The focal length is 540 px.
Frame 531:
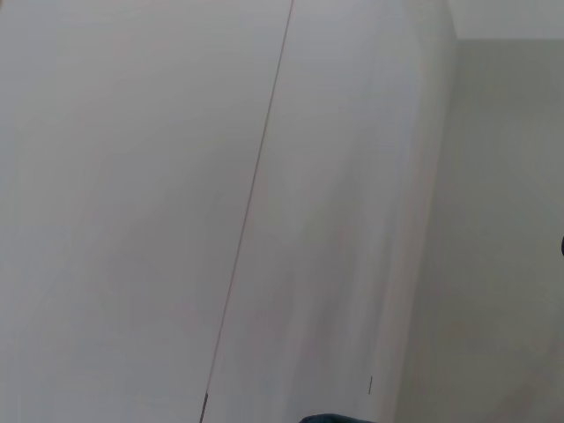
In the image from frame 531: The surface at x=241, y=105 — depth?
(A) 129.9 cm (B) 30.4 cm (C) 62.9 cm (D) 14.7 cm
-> (C) 62.9 cm
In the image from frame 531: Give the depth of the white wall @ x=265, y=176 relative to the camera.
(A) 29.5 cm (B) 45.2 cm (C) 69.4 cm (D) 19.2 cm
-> (C) 69.4 cm
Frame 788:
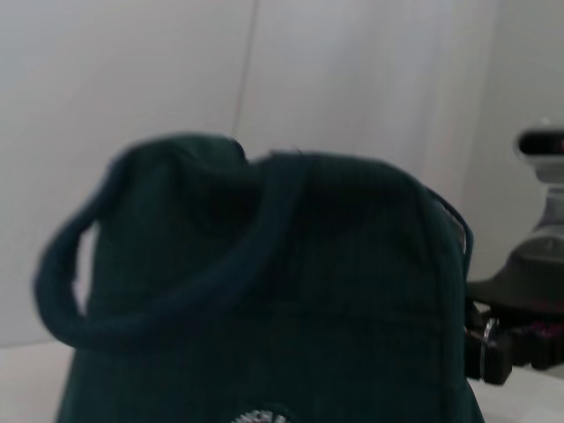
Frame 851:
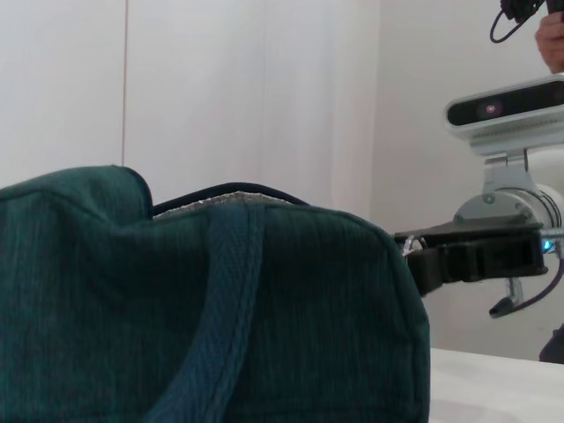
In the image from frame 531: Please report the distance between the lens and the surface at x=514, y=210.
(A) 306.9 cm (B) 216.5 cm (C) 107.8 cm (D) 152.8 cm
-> (D) 152.8 cm
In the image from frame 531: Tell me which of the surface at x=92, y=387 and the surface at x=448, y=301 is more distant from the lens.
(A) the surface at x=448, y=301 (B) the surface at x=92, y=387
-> (A) the surface at x=448, y=301
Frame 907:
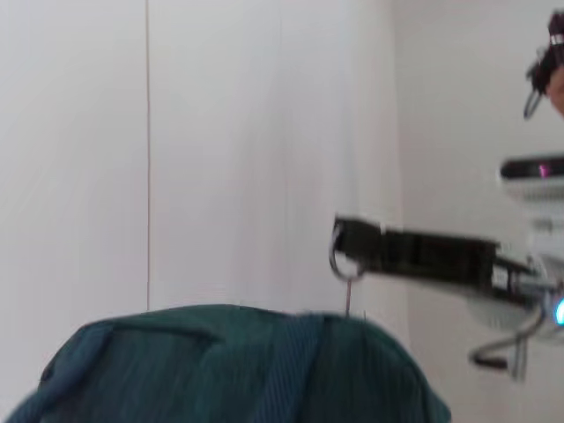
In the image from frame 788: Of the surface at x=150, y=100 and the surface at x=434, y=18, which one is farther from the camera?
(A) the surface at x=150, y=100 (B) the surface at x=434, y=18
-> (B) the surface at x=434, y=18
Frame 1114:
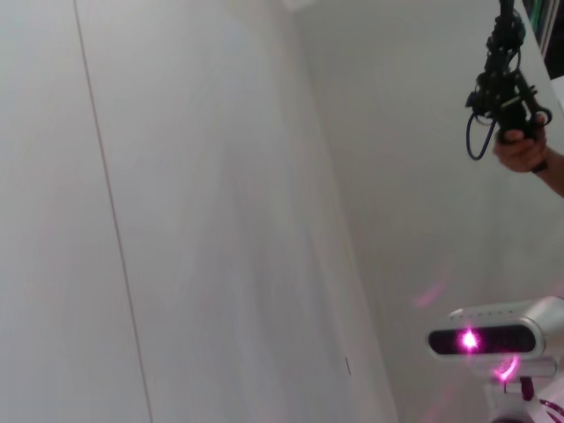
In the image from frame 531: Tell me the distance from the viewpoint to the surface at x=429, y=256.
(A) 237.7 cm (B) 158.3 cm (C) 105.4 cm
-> (B) 158.3 cm
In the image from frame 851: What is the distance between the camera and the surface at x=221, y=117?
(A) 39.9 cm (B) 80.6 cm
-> (B) 80.6 cm
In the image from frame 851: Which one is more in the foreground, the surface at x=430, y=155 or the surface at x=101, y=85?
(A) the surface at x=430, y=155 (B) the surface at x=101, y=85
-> (B) the surface at x=101, y=85
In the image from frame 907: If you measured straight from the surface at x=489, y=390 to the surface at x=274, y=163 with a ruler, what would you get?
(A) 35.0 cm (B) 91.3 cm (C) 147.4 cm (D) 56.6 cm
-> (B) 91.3 cm
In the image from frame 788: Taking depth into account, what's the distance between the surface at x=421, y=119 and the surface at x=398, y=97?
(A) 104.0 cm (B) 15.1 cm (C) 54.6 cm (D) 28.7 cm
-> (B) 15.1 cm
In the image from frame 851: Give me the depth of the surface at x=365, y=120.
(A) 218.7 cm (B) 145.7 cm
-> (B) 145.7 cm
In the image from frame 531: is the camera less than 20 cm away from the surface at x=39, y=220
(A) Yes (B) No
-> (B) No
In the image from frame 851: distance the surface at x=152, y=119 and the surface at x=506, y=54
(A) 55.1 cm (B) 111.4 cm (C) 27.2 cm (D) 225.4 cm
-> (B) 111.4 cm
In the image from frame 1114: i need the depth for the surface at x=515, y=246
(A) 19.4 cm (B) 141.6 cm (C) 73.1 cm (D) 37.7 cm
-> (B) 141.6 cm
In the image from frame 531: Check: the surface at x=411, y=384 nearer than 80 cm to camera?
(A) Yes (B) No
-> (B) No
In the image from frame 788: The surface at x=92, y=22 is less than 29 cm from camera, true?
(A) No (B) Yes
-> (A) No
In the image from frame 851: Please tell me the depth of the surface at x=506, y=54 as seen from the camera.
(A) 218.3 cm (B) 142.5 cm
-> (B) 142.5 cm
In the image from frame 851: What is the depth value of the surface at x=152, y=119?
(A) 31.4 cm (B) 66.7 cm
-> (B) 66.7 cm
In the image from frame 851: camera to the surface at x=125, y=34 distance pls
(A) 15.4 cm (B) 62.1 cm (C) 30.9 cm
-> (B) 62.1 cm
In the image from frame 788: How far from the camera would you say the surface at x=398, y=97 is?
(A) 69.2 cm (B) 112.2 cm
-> (B) 112.2 cm
